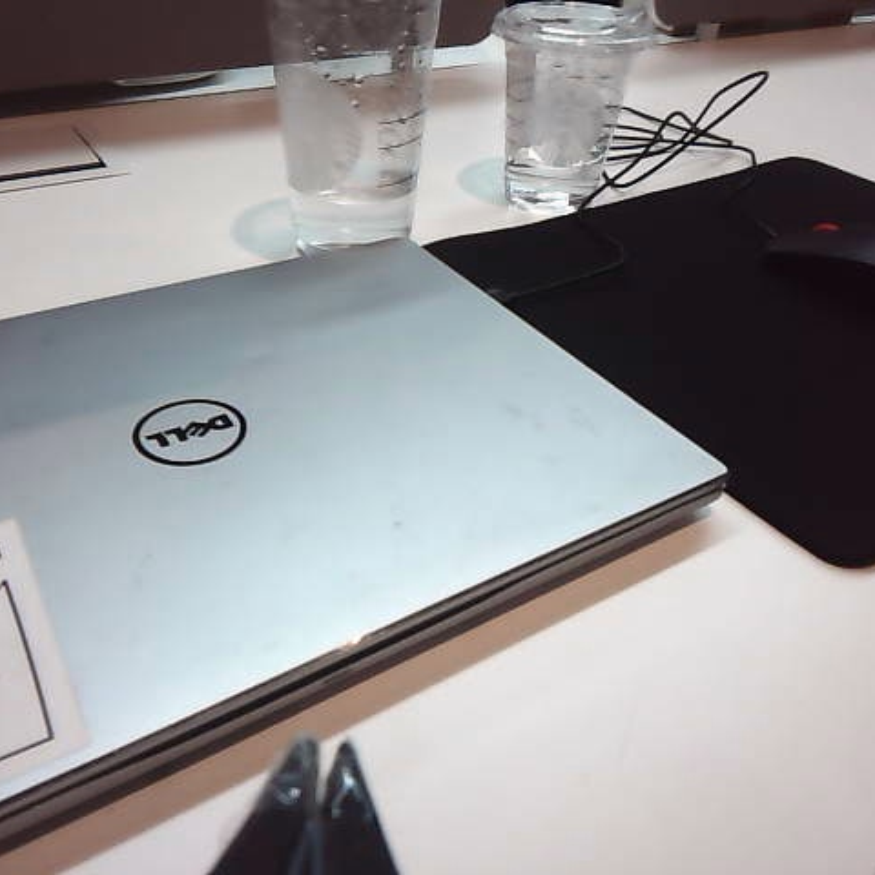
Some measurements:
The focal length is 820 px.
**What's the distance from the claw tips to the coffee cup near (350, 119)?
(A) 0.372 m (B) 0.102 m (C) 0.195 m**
A

